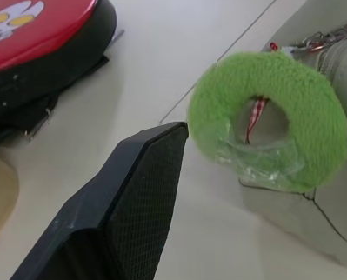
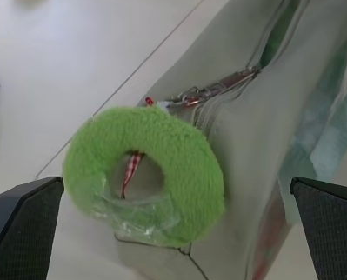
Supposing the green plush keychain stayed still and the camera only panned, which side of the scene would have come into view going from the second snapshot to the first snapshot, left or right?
left

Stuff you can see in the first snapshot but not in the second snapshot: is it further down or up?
down

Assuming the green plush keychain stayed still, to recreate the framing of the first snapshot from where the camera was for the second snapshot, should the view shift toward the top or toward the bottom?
toward the bottom

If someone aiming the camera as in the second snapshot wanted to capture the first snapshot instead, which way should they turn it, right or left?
left

